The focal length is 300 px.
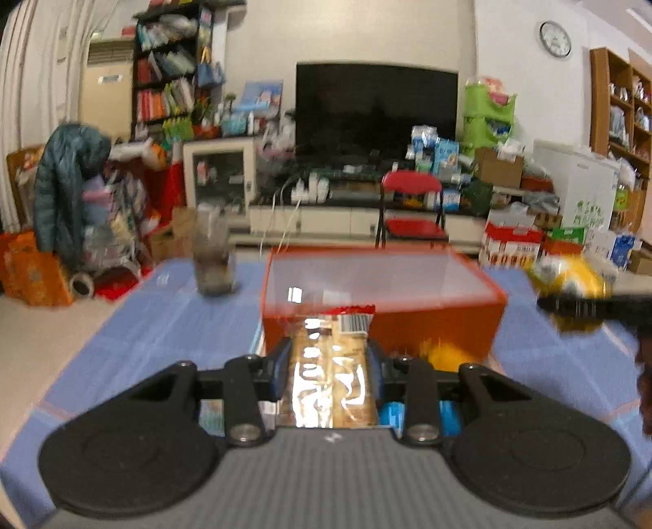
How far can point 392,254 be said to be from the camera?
0.468 metres

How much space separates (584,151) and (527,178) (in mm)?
495

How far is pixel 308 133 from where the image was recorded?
1802mm

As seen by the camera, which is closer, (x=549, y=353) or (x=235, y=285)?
(x=549, y=353)

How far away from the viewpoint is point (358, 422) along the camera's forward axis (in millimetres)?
109

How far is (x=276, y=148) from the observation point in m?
1.682

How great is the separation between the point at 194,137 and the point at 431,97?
1517mm

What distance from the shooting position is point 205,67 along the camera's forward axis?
162.2 centimetres

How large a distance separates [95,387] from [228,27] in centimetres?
259.0

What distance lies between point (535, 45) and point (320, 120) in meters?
1.943

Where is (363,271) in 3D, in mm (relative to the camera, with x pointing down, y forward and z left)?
(2, 474, -42)

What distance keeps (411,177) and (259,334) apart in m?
1.225

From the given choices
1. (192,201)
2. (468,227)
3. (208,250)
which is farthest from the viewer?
(192,201)

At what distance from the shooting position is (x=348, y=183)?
5.654 feet

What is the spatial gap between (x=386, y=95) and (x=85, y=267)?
1965mm

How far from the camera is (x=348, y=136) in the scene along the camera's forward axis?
1.787 m

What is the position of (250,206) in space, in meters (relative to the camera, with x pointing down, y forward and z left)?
(-0.364, 1.676, 0.498)

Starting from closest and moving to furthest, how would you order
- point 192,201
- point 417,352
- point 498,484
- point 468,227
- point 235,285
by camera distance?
point 498,484 → point 417,352 → point 235,285 → point 468,227 → point 192,201

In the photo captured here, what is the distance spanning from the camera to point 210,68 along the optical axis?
165.3 centimetres

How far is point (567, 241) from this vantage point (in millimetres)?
1452

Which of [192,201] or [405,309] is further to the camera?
[192,201]

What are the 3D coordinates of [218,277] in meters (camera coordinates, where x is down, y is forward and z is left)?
(0.012, 0.493, 0.202)
